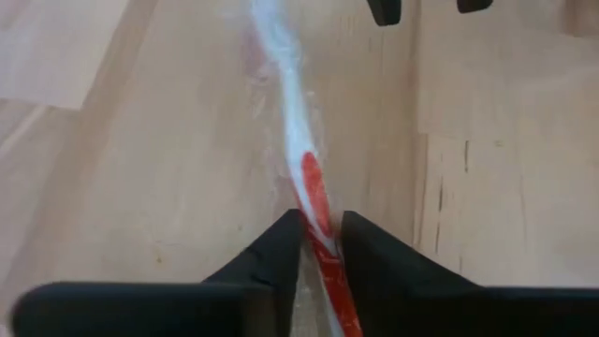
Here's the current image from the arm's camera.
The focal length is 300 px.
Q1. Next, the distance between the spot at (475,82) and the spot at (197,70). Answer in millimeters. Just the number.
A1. 104

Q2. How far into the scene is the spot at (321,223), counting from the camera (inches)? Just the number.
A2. 3.7

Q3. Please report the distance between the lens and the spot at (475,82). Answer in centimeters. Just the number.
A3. 11.5

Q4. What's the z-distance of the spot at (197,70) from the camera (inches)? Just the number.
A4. 4.3

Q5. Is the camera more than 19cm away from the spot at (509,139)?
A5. No.

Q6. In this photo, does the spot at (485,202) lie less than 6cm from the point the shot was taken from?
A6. No.

